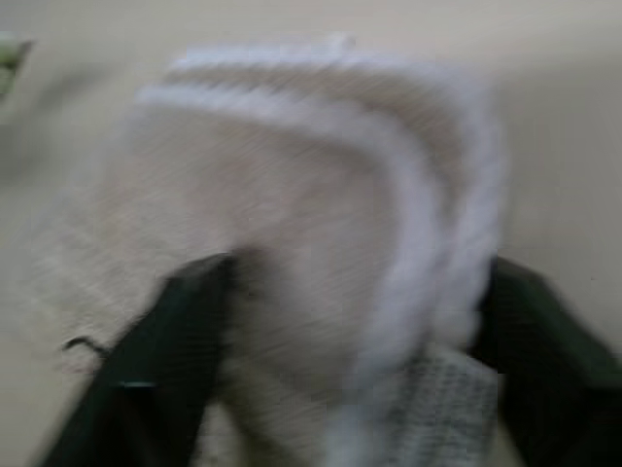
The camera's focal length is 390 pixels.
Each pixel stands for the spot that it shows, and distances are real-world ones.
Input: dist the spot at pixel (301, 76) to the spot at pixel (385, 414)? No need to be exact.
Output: Around 80 mm, point to point.
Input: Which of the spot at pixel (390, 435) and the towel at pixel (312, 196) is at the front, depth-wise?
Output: It looks like the spot at pixel (390, 435) is nearer.
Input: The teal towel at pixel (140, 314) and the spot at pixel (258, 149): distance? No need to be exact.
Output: I don't see a teal towel.
